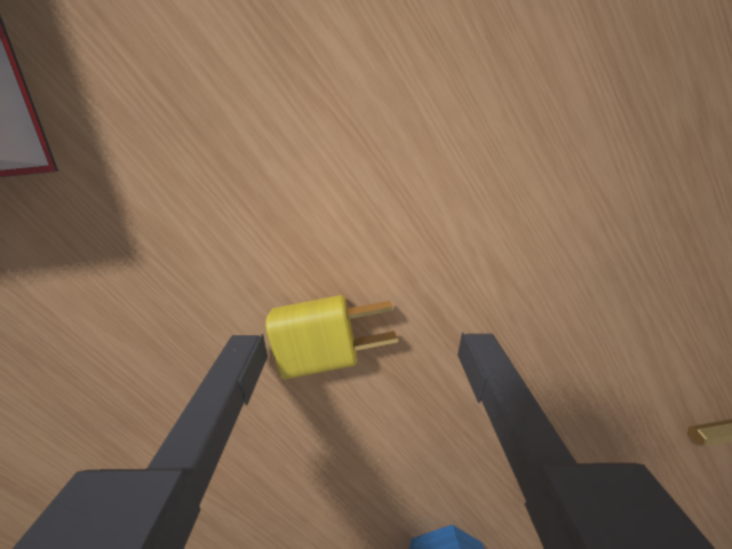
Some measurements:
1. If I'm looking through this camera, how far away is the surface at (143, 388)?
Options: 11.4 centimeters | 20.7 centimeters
11.4 centimeters
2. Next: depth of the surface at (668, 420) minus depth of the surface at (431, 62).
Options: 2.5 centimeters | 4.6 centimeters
4.6 centimeters
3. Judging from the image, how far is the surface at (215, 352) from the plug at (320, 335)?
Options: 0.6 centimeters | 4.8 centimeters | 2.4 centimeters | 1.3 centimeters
4.8 centimeters
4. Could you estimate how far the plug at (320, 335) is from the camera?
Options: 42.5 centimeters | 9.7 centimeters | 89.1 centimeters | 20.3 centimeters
9.7 centimeters
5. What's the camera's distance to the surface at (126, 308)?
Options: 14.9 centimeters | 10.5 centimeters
10.5 centimeters
